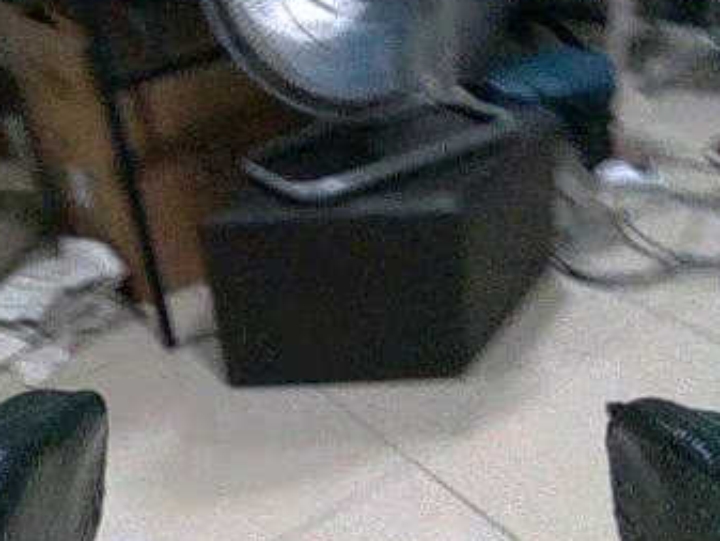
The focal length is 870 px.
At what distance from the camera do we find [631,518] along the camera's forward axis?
103mm

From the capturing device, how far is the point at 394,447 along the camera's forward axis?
1.175 meters

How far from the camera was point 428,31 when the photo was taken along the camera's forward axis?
122.5 cm

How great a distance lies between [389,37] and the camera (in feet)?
3.946

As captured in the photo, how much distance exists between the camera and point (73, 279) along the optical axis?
4.678 feet
